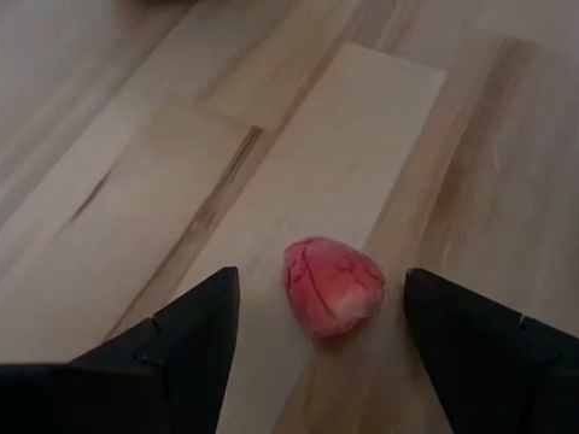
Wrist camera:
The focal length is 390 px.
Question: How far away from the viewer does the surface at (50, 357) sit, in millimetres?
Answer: 108 mm.

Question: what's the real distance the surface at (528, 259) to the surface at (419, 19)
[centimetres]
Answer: 10.2 cm.

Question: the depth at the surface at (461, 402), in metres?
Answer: 0.080 m.

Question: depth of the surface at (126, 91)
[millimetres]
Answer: 150 mm.

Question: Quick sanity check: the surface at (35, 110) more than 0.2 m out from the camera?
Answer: No.

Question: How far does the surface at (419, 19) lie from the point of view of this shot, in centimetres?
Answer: 15.4 cm.

